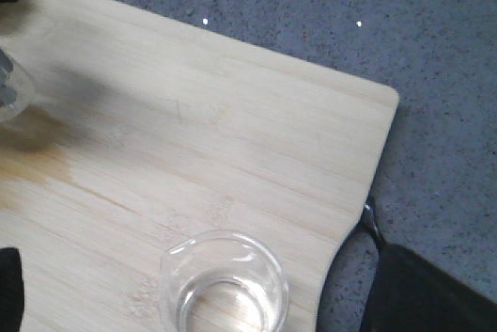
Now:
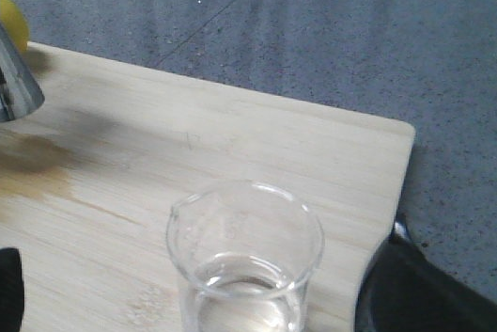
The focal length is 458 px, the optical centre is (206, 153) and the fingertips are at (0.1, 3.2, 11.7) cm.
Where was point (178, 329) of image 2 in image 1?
[172, 324]
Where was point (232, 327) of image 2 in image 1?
[216, 325]
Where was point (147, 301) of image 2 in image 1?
[145, 293]
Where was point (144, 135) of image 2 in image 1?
[135, 105]
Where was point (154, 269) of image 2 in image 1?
[150, 261]
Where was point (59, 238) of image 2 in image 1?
[65, 228]
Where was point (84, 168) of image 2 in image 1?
[80, 146]
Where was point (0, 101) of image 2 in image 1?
out of view
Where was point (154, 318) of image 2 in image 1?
[152, 310]
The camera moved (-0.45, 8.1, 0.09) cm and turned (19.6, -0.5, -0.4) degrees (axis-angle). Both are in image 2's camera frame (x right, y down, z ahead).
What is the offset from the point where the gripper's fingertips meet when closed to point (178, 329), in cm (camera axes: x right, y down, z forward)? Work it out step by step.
In image 1: (172, 324)
Lens distortion: small
Without the rotation = (172, 324) rotated by (-19.6, 0.5, 0.4) degrees = (167, 538)
Parallax in y = 538 - 329 = 209 px
Pixels from centre = 538 - 153 = 385 px
Depth = (focal length * move down - pixels from centre * move ahead) / parallax = (458 * 8.1 - 385 * 0.09) / 209 = (3709.8 - 34.65) / 209 = 3675.15 / 209 = 17.6 cm
Right of the camera = (x - centre x) * depth / focal length = (178 - 206) * 17.6 / 458 = -1.1 cm
Down from the camera = (y - centre y) * depth / focal length = (329 - 153) * 17.6 / 458 = 6.8 cm
From the fingertips = (right, down, depth) - fingertips = (-1.1, 6.8, 17.6) - (0.1, 3.2, 11.7) = (-1.2, 3.6, 5.9) cm
If I closed now, would that point be between the fingertips? no
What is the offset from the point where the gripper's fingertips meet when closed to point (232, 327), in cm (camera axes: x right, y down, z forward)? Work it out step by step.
In image 1: (216, 325)
Lens distortion: small
Without the rotation = (216, 325) rotated by (-19.6, 0.5, 0.4) degrees = (221, 540)
Parallax in y = 540 - 327 = 213 px
Pixels from centre = 540 - 153 = 387 px
Depth = (focal length * move down - pixels from centre * move ahead) / parallax = (458 * 8.1 - 387 * 0.09) / 213 = (3709.8 - 34.83) / 213 = 3674.97 / 213 = 17.3 cm
Right of the camera = (x - centre x) * depth / focal length = (232 - 206) * 17.3 / 458 = 1.0 cm
Down from the camera = (y - centre y) * depth / focal length = (327 - 153) * 17.3 / 458 = 6.6 cm
From the fingertips = (right, down, depth) - fingertips = (1.0, 6.6, 17.3) - (0.1, 3.2, 11.7) = (0.9, 3.4, 5.6) cm
If I closed now, would that point be between the fingertips? no
